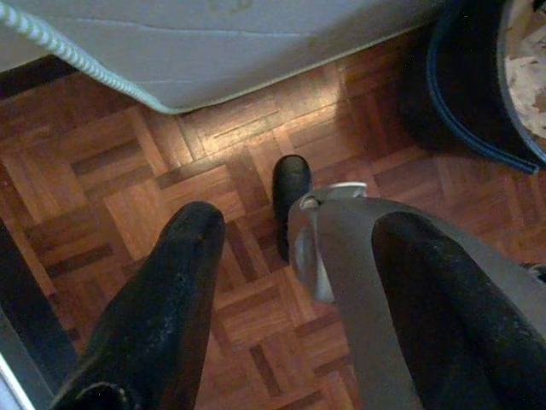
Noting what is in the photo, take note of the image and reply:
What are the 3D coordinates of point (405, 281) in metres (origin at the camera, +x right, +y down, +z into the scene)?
(0.032, 0.018, 0.084)

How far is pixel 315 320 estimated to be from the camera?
644 mm

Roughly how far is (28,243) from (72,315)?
144 millimetres

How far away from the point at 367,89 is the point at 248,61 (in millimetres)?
280

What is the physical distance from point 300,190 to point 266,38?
0.289m

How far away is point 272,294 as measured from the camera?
2.081 feet

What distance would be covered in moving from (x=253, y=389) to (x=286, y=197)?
1.224 feet

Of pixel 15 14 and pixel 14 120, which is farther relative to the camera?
pixel 14 120

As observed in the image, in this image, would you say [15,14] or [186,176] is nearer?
[15,14]

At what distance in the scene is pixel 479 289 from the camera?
0.066 meters

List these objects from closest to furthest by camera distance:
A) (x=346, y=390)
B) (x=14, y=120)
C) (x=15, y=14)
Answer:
(x=15, y=14)
(x=14, y=120)
(x=346, y=390)

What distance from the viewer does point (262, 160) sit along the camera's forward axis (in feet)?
1.942

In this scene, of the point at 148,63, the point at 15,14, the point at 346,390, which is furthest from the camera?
the point at 346,390

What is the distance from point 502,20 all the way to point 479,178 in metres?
0.373

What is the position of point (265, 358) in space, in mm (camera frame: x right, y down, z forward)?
(-17, 283, 648)

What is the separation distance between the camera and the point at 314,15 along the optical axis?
0.330 meters

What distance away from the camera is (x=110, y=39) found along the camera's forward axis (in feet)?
0.732

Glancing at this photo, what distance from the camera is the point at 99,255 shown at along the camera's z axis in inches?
23.31

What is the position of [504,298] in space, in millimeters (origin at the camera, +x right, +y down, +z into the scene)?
(44, 17, 65)

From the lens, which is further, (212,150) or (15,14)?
(212,150)

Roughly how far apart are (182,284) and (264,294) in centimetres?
58.6

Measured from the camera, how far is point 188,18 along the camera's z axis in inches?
9.32

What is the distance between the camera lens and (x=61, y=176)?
56.7cm
